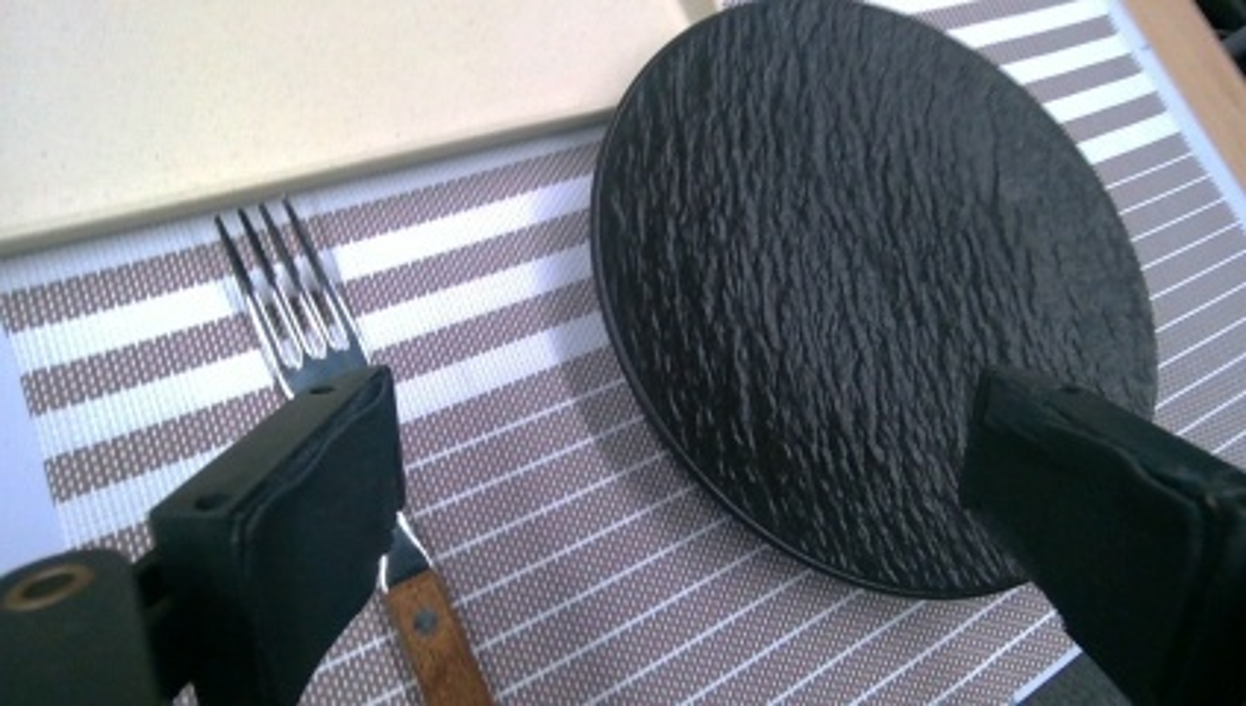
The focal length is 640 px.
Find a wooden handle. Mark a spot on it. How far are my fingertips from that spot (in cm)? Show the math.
Where the fingertips would meet: at (672, 401), depth: about 11.2 cm
Wooden handle: at (439, 654), depth: about 15.8 cm
Ahead = object depth - fingertip depth = 15.8 - 11.2 = 4.6 cm
Right of the fingertips: about -5.4 cm
Down from the fingertips: about 6.6 cm
Straight-line distance = sqrt(ahead^2 + right^2 + down^2) = sqrt(4.6^2 + (-5.4)^2 + 6.6^2) = 9.7 cm
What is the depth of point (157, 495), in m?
0.157
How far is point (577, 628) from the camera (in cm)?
17.4
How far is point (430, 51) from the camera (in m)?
0.210
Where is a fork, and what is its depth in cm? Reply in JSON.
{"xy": [295, 307], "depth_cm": 17.7}
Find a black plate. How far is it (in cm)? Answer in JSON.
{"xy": [862, 242], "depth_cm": 22.7}
